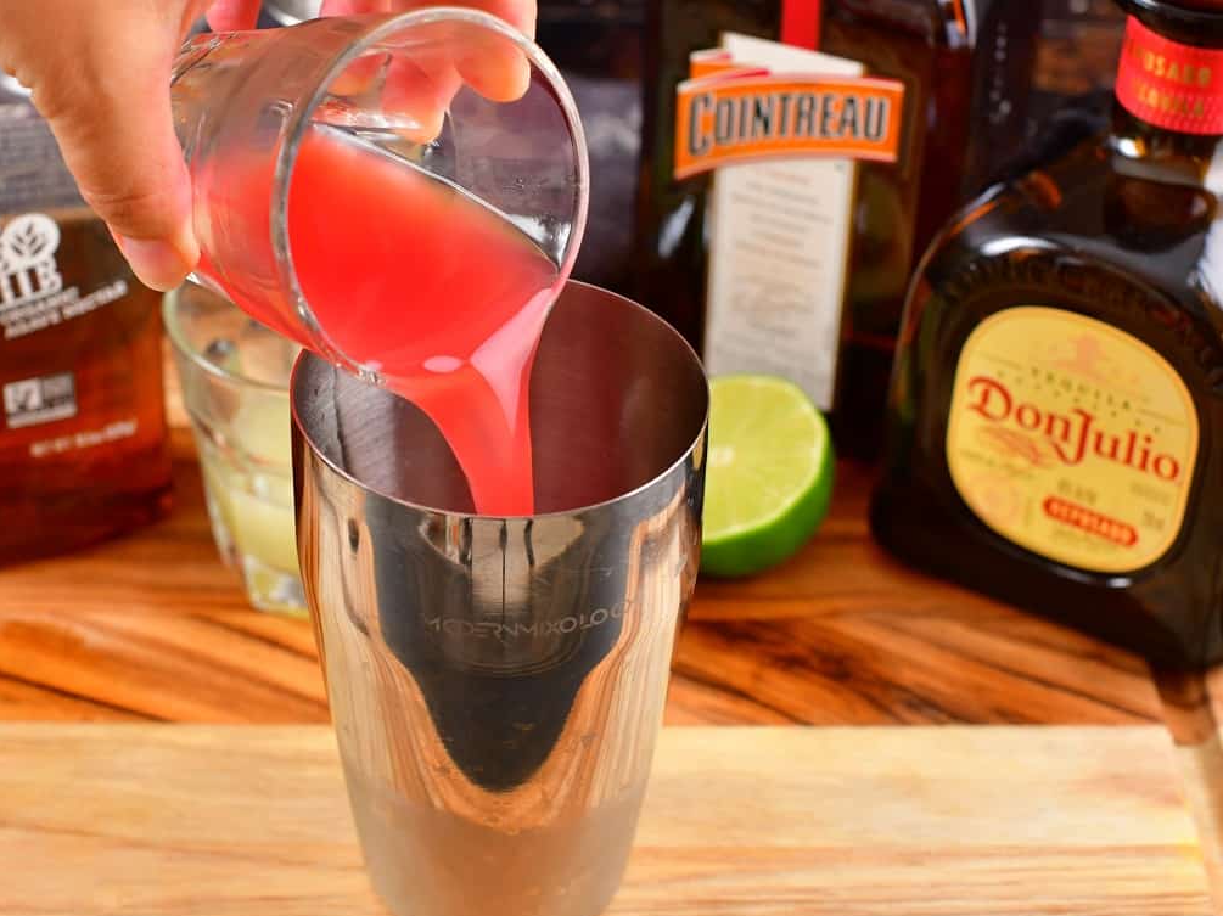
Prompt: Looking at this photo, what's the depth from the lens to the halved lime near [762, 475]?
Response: 759 millimetres

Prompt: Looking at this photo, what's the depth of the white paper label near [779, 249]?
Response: 781 millimetres

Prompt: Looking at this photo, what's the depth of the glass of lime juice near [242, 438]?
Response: 733 millimetres

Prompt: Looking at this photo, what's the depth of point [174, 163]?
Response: 589 millimetres

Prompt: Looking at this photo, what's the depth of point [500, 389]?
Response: 624 millimetres

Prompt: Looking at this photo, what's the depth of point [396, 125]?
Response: 631 millimetres

